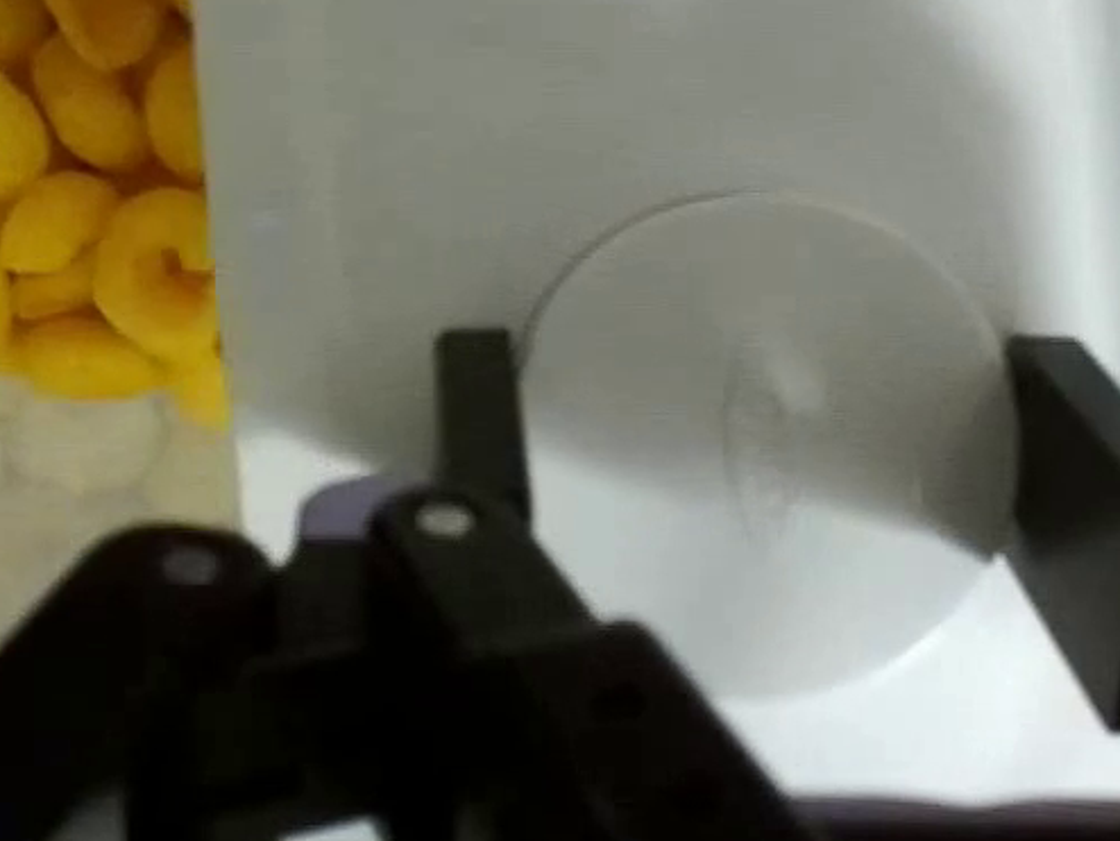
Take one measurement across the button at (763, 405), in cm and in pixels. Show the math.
Physical span ≈ 5.1 cm
Endpoints: (734, 196), (806, 701)
Span in the image = √((806 - 734)² + (701 - 196)²) = 510 px
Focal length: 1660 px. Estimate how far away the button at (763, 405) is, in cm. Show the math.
Depth = focal length × physical span / span in the image = 1660 × 5.1 / 510 = 16.6 cm
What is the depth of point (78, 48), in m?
0.33
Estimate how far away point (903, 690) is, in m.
0.17
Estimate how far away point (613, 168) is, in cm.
17.6
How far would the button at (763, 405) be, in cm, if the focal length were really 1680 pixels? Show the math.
Depth = focal length × physical span / span in the image = 1680 × 5.1 / 510 = 16.8 cm
